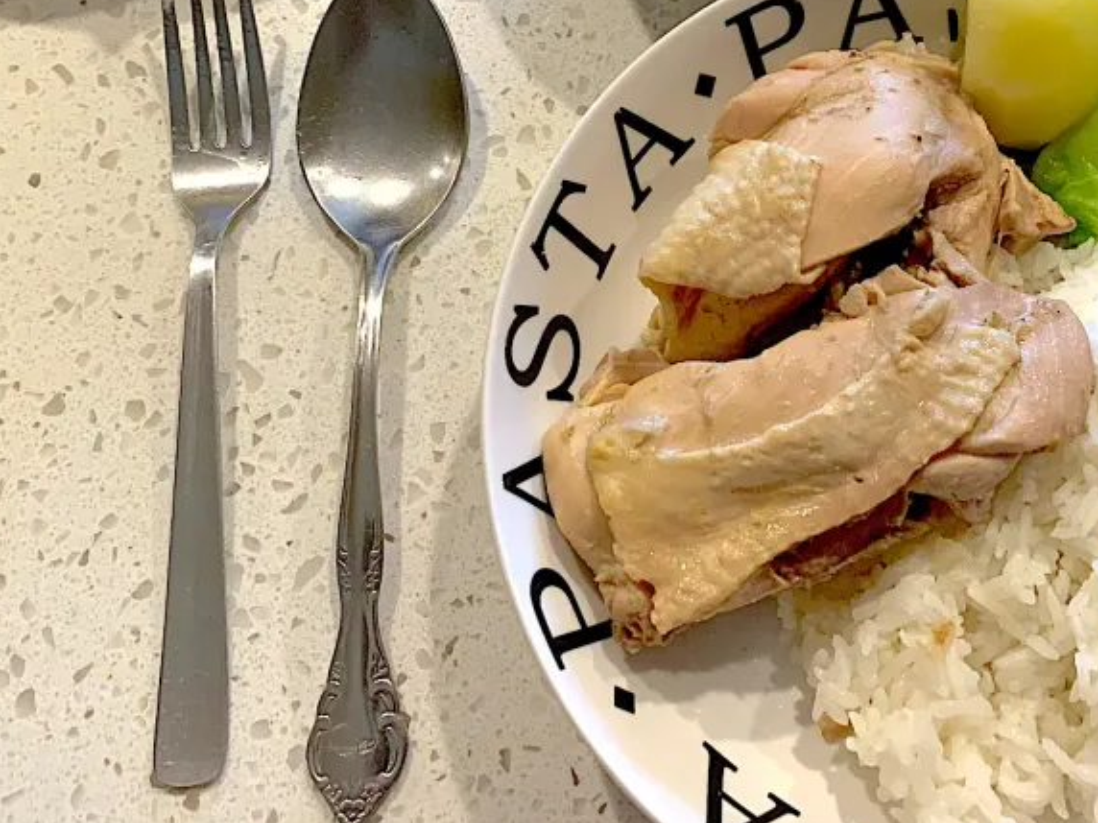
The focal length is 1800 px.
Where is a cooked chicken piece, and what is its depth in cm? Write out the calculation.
Pixel: (805, 446)
Edges: (563, 534), (1085, 342)
Span in the image = √((1085 − 563)² + (534 − 342)²) = 556 px
Actual span ≈ 10.9 cm
Depth = focal length × actual span ÷ span in the image = 1800 × 10.9 ÷ 556 = 35.3 cm
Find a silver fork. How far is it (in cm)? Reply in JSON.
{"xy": [194, 543], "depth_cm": 38.9}
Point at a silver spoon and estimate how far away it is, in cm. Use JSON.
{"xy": [379, 211], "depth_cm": 42.1}
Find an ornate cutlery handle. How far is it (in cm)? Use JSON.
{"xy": [359, 570], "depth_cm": 38.4}
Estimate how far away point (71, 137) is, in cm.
44.0
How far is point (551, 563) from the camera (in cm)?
36.3
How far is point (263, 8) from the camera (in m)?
0.452
